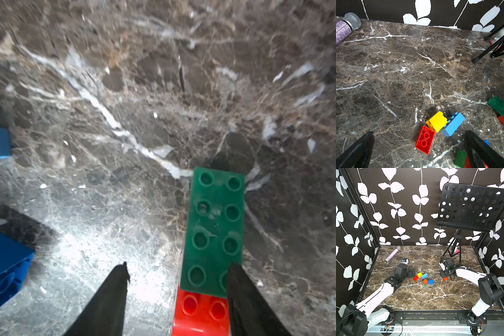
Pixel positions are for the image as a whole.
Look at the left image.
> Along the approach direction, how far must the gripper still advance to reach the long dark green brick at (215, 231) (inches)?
1 in
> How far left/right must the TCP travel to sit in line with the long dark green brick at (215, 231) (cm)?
right: 2 cm
